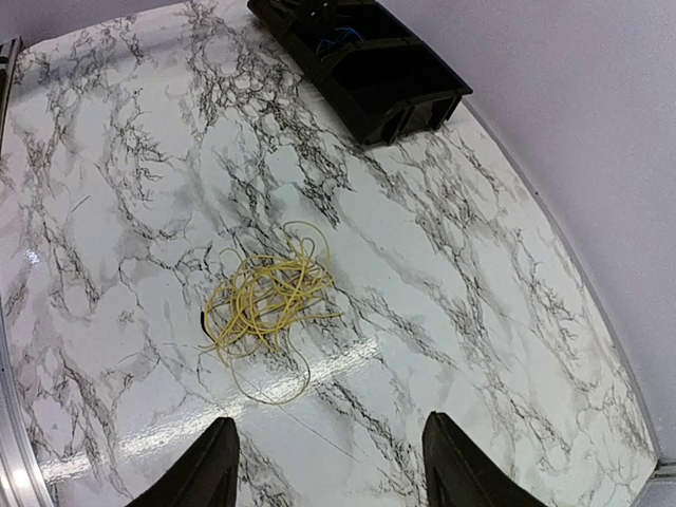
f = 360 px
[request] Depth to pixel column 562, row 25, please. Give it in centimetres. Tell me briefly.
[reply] Looking through the camera, pixel column 562, row 25 is about 36.4 centimetres away.
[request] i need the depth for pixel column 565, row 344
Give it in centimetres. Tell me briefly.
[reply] Pixel column 565, row 344 has a depth from the camera of 39.7 centimetres.
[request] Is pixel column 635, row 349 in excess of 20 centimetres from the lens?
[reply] Yes
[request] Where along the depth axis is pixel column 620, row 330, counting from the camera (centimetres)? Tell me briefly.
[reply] The z-distance from the camera to pixel column 620, row 330 is 42.7 centimetres.
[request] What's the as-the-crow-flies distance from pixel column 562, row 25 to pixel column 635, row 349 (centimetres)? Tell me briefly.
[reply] Straight-line distance, pixel column 562, row 25 to pixel column 635, row 349: 48.8 centimetres.
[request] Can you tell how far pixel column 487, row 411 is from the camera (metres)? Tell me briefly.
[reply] Seen from the camera, pixel column 487, row 411 lies at a depth of 0.341 metres.
